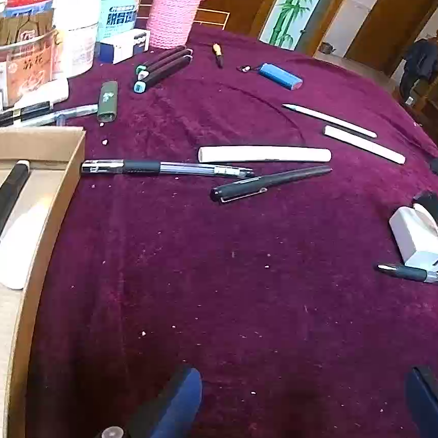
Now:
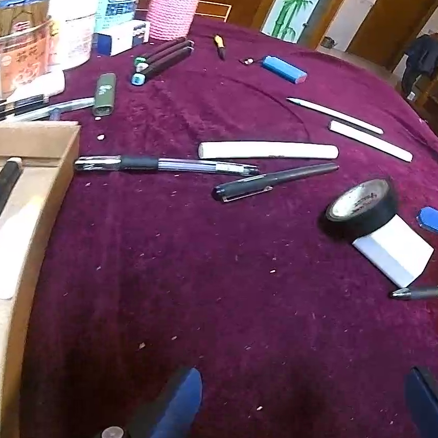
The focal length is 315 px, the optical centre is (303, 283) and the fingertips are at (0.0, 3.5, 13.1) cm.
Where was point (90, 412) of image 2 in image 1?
[96, 398]
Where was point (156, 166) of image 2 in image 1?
[158, 169]
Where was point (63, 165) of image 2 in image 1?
[70, 168]
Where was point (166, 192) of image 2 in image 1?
[167, 194]
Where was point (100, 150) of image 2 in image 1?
[104, 154]
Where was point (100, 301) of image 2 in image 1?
[104, 297]
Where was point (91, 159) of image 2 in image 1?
[96, 162]
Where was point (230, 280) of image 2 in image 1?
[226, 278]
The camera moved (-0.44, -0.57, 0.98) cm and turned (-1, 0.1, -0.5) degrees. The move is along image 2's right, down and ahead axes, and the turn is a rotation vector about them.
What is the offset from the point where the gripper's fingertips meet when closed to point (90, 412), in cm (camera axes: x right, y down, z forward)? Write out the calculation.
In image 1: (96, 398)
Lens distortion: too large to triangulate
Depth: about 11.4 cm
Right of the camera: about -10.0 cm
Down from the camera: about 6.1 cm
Offset = (right, down, depth) - fingertips = (-10.0, 6.1, 11.4) - (0.0, 3.5, 13.1) = (-10.0, 2.6, -1.7) cm
Between the fingers? no
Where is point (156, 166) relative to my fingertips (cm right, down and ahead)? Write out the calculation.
In image 1: (158, 169)
Lens distortion: too large to triangulate
Depth: about 20.0 cm
Right of the camera: about -10.7 cm
Down from the camera: about -8.5 cm
Offset = (right, down, depth) - fingertips = (-10.7, -8.5, 20.0) - (0.0, 3.5, 13.1) = (-10.7, -12.0, 6.9) cm
Between the fingers? no
